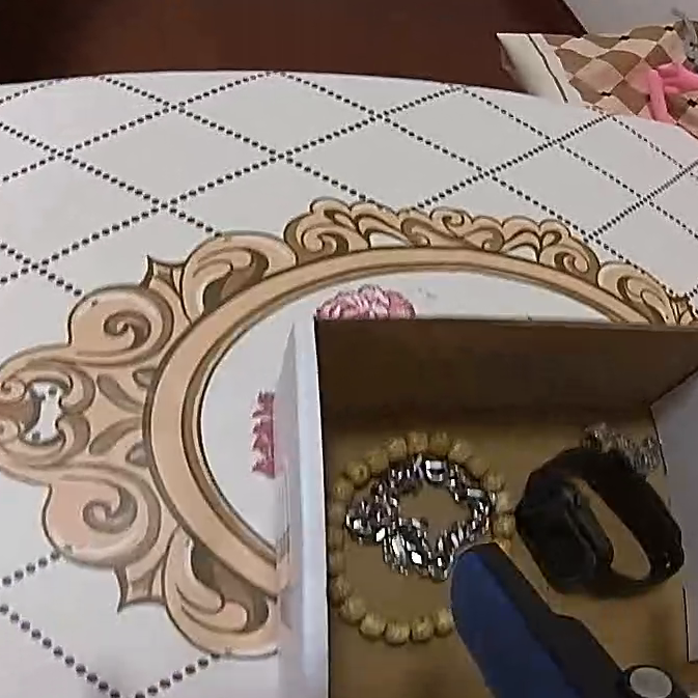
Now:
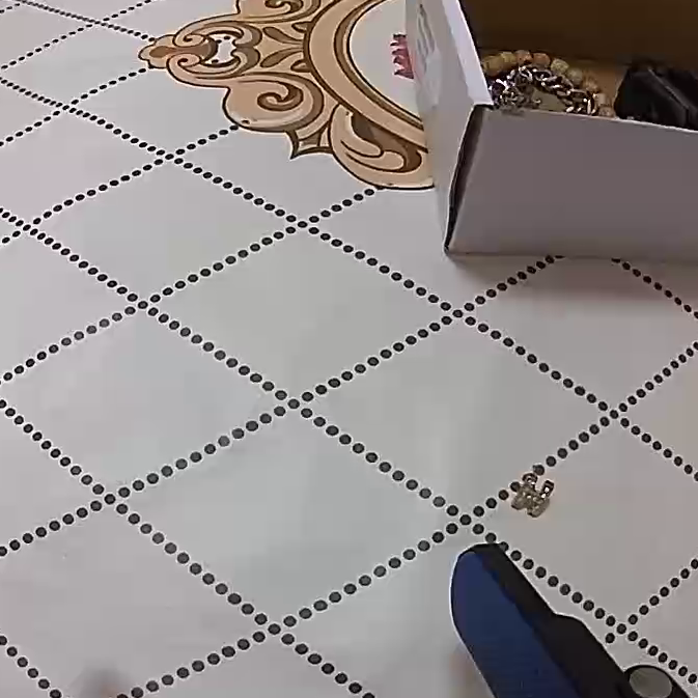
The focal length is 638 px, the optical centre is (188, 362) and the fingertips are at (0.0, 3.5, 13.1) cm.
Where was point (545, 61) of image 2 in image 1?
[443, 447]
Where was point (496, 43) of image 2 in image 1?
[384, 416]
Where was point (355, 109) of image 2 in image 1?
[196, 535]
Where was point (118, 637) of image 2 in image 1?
out of view
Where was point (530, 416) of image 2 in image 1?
out of view
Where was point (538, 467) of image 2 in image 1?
out of view
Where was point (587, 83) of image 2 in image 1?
[489, 478]
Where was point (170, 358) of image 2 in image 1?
out of view
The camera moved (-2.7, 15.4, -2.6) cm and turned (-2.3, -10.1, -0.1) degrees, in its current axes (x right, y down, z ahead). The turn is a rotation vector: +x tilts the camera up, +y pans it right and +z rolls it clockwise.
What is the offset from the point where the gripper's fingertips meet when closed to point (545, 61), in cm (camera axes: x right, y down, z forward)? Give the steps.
In image 1: (443, 447)
Lens distortion: too large to triangulate
Depth by eye: about 22.5 cm
Right of the camera: about 15.7 cm
Down from the camera: about -13.2 cm
Offset = (right, down, depth) - fingertips = (15.7, -13.2, 22.5) - (0.0, 3.5, 13.1) = (15.7, -16.7, 9.4) cm
If I closed now, would that point be between the fingertips? no
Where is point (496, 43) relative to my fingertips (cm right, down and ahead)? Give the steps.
In image 1: (384, 416)
Lens distortion: too large to triangulate
Depth by eye: about 23.5 cm
Right of the camera: about 13.8 cm
Down from the camera: about -14.3 cm
Offset = (right, down, depth) - fingertips = (13.8, -14.3, 23.5) - (0.0, 3.5, 13.1) = (13.8, -17.8, 10.4) cm
If I closed now, would that point be between the fingertips? no
